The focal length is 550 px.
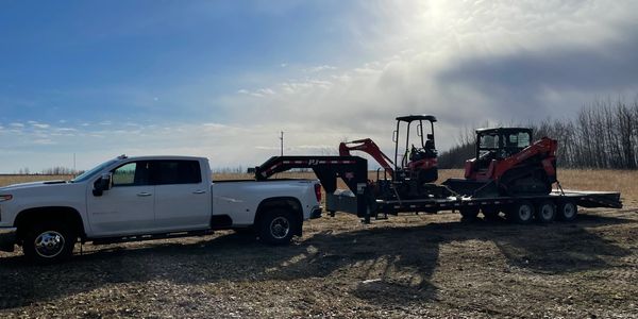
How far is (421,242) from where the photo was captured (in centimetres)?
1264

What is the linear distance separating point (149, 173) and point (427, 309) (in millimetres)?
6289

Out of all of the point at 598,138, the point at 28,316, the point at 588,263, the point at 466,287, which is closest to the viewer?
the point at 28,316

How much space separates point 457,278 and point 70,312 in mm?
5721

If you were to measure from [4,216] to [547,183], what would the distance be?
47.9 feet

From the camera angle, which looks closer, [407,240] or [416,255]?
[416,255]

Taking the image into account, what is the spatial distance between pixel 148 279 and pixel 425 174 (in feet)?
30.0

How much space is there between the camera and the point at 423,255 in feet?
36.0

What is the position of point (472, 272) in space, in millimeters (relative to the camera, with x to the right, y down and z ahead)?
(2603, 1919, 9367)

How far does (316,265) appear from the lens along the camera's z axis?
997cm

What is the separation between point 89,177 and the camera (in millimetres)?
10398

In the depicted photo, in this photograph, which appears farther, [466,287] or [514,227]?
[514,227]

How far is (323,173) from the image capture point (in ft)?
46.9

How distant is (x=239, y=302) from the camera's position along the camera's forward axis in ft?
24.2

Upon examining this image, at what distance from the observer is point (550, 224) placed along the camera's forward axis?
1611 cm

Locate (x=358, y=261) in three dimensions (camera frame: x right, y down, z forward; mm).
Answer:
(752, 1914, 10422)

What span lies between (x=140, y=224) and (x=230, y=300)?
153 inches

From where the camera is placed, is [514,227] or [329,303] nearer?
[329,303]

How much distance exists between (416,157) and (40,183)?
967cm

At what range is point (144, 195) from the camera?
10625mm

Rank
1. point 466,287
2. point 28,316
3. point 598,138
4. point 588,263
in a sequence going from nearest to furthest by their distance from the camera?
1. point 28,316
2. point 466,287
3. point 588,263
4. point 598,138

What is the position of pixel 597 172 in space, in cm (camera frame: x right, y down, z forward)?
(2750, 131, 5469)

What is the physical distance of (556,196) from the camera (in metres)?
16.7
